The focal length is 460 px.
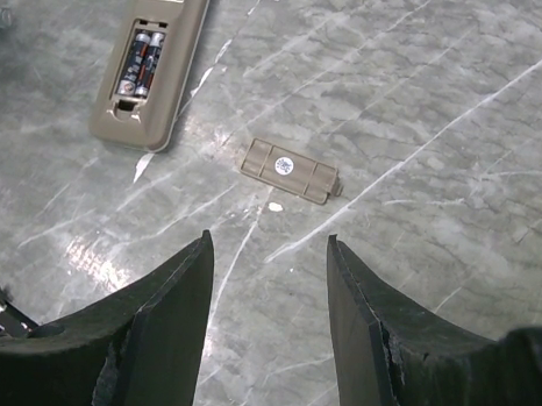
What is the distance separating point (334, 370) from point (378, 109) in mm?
155

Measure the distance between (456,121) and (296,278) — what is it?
135 millimetres

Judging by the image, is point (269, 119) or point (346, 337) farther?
point (269, 119)

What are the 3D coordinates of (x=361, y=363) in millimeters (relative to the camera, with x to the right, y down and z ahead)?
(17, 30, 84)

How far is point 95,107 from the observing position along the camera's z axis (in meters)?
0.283

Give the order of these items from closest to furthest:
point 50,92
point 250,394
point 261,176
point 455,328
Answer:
point 455,328, point 250,394, point 261,176, point 50,92

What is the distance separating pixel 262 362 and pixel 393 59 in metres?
0.199

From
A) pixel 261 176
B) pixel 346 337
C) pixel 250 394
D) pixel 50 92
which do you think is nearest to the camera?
pixel 346 337

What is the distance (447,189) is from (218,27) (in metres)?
0.180

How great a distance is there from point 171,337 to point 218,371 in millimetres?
171

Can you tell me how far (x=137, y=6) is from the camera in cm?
29.1

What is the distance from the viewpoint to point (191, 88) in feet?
0.969

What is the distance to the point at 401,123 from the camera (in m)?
0.275

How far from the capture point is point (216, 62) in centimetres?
29.7

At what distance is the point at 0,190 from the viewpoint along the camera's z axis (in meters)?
0.296

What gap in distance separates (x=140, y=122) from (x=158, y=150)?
2.0cm

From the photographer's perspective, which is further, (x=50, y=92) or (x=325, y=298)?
(x=50, y=92)

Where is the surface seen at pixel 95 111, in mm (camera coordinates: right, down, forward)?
(-107, -57, 282)

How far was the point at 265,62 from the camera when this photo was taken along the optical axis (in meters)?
0.293

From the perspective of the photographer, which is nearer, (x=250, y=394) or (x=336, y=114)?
(x=250, y=394)

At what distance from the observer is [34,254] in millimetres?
286

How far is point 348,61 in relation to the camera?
287mm

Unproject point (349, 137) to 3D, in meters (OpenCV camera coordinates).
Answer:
(0.048, -0.040, 0.277)
